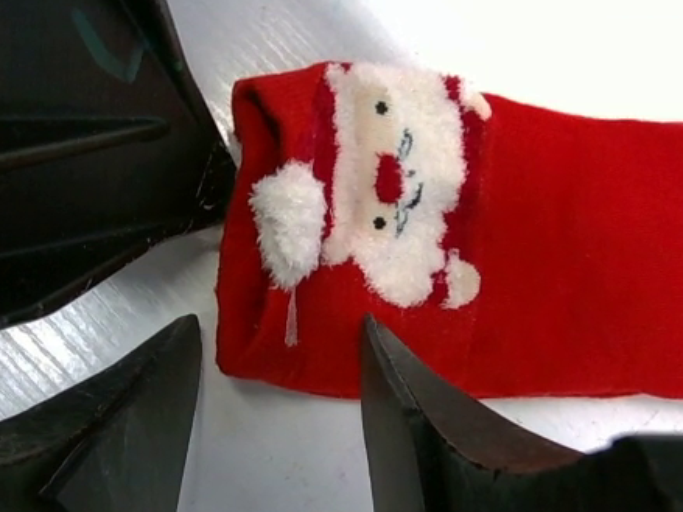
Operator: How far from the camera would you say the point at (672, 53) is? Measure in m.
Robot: Roughly 0.182 metres.
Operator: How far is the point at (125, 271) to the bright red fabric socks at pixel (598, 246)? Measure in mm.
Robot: Roughly 122 millimetres.
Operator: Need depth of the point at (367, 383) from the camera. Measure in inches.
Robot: Roughly 5.0 inches.
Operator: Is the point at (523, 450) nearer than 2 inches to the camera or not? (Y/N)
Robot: N.
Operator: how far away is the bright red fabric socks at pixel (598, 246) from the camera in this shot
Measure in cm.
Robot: Roughly 16.2 centimetres.
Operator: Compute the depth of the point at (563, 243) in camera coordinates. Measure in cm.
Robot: Roughly 16.0 centimetres.
